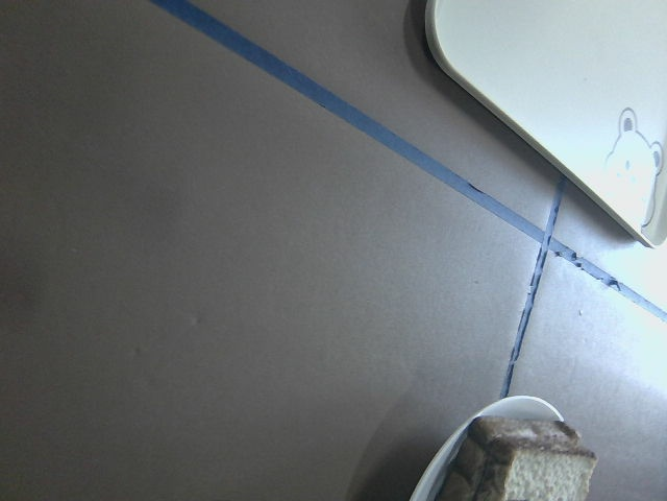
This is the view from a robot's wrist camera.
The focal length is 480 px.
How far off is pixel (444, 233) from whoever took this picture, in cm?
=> 33.3 cm.
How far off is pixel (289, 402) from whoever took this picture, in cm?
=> 27.2 cm.
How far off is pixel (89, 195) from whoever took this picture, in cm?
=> 20.9 cm.
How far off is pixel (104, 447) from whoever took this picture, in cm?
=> 21.8 cm.
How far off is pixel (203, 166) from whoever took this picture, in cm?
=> 23.6 cm.
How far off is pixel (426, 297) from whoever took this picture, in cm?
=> 32.7 cm.
